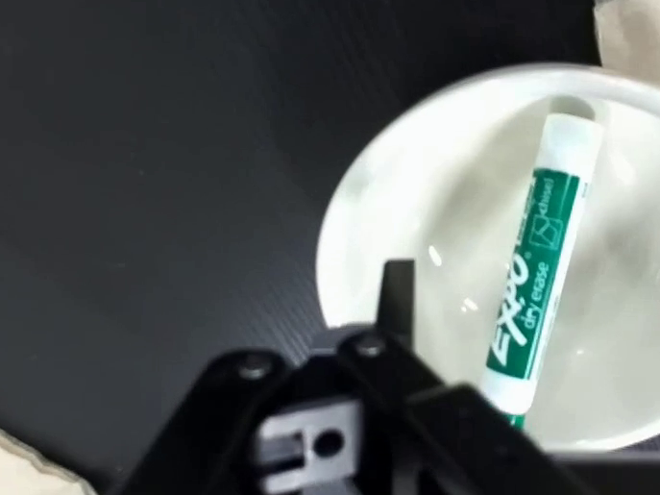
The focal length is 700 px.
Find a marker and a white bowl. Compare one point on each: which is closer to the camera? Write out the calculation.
Marker: at (543, 262), depth ≈ 19.4 cm
White bowl: at (653, 272), depth ≈ 23.7 cm
Depths: 19.4 < 23.7
Closer to the camera: marker
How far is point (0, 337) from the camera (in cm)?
30.0
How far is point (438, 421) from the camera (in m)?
0.094
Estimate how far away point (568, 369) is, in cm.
24.3
